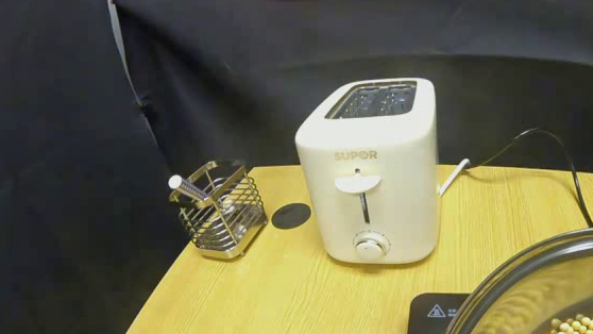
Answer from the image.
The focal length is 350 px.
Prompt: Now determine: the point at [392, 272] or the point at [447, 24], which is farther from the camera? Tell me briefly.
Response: The farther one is the point at [447, 24].

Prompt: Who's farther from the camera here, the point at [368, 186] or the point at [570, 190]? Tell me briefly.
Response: the point at [570, 190]

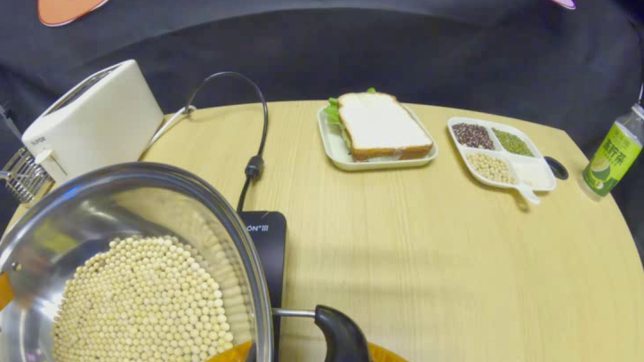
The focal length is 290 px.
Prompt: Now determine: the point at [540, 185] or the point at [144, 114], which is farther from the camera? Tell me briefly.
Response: The farther one is the point at [144, 114].

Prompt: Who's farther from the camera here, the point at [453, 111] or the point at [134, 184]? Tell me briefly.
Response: the point at [453, 111]

